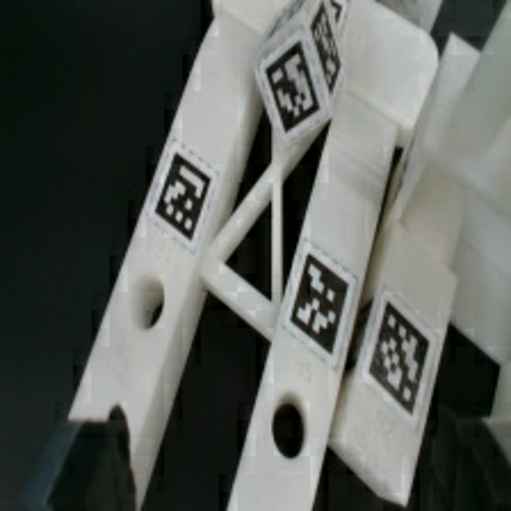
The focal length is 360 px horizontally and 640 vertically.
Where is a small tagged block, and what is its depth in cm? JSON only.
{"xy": [299, 67], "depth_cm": 16.1}
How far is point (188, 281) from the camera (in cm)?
16.3
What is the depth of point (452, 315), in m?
0.181
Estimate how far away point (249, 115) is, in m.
0.187
